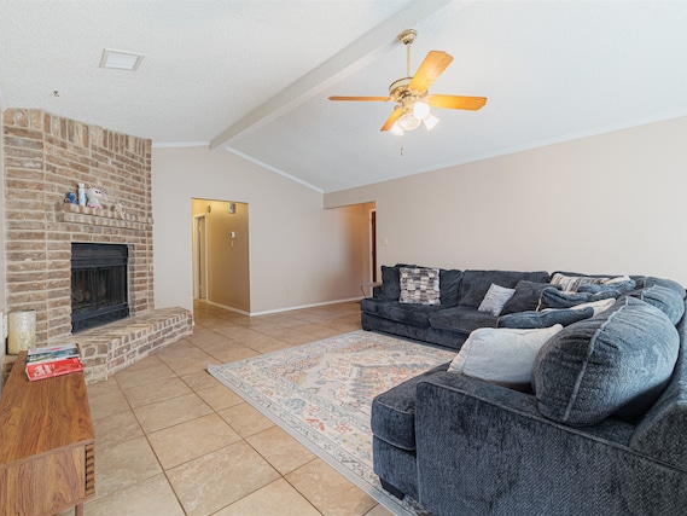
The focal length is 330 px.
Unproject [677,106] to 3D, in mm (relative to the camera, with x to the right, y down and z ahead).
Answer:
(2886, -1304, 2908)

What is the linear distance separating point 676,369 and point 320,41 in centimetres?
270

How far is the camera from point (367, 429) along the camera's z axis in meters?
2.08

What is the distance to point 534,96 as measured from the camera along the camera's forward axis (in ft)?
9.86

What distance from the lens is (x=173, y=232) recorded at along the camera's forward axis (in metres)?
4.70

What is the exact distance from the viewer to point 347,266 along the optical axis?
7.06 meters

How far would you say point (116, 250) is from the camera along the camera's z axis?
13.0ft

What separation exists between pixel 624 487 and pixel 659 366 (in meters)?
0.36

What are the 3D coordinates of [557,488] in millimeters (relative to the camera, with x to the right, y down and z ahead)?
(616, 666, 967)

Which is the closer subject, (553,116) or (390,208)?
(553,116)

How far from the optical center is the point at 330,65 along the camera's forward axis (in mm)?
2716

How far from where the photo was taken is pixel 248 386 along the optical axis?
2720 millimetres

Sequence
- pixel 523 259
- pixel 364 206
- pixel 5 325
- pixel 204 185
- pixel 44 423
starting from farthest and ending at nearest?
pixel 364 206 → pixel 204 185 → pixel 523 259 → pixel 5 325 → pixel 44 423

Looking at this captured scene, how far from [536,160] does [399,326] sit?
2.50 metres

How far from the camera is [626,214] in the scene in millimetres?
3263

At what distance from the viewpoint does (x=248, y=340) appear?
4.10 m

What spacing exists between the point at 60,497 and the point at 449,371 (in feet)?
5.31

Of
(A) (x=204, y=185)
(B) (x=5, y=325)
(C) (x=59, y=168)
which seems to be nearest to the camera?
(B) (x=5, y=325)

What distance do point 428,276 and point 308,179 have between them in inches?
116

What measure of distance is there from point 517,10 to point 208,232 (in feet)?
20.2

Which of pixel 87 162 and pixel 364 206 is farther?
pixel 364 206

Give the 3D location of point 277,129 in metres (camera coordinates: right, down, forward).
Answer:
(-0.87, -1.67, 4.32)

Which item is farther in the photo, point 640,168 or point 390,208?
point 390,208
